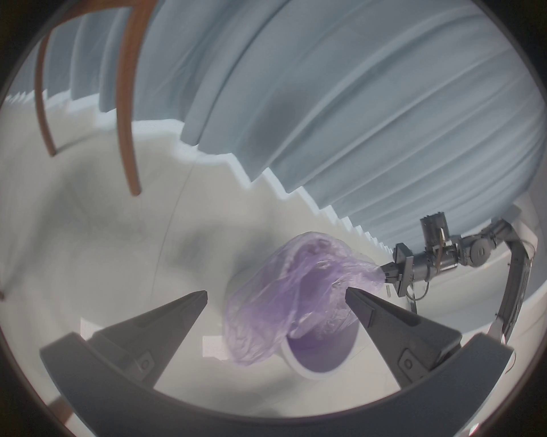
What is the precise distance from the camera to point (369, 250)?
102.9cm

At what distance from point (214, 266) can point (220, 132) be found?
0.369m

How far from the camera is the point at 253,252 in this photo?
0.434m

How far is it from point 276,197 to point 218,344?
52.3 centimetres

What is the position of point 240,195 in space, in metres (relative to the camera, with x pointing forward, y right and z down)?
(0.486, -0.111, -0.078)

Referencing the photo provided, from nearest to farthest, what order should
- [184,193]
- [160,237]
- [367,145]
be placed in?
1. [160,237]
2. [184,193]
3. [367,145]

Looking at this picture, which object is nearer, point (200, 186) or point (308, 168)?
point (200, 186)

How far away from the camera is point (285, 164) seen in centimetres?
55.1

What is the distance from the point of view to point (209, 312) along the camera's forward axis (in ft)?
0.952

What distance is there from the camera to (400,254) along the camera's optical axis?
21.1 cm

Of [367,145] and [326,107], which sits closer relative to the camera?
[326,107]

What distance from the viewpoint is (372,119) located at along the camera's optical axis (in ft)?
1.075

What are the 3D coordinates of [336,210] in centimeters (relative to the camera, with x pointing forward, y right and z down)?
(77.6, 34.7, -4.8)

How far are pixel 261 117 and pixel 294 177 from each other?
25.3cm

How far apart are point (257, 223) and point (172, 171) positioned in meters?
0.305

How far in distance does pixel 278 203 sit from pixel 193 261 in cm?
38.1

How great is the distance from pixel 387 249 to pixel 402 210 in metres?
0.831

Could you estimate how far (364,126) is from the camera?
1.146 ft

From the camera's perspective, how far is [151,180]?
31.4 centimetres

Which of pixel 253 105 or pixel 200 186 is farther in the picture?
pixel 200 186

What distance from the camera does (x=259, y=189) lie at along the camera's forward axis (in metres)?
0.556

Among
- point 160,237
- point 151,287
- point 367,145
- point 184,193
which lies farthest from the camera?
point 367,145

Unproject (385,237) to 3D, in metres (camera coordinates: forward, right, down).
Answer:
(1.119, 1.007, 0.165)
